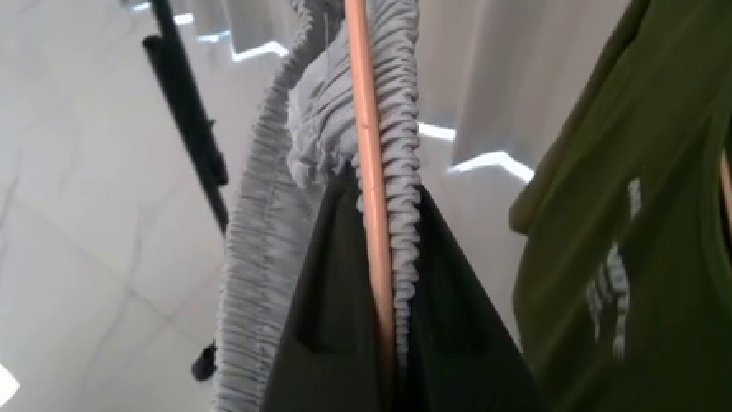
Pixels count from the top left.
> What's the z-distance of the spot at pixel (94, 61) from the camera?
1.697 metres
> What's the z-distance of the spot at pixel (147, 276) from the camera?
1.270 metres
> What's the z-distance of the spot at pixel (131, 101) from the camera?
1.599 metres
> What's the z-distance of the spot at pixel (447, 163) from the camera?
1.466 metres
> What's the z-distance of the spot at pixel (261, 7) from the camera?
1.594 metres
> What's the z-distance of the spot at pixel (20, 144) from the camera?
1.495 metres
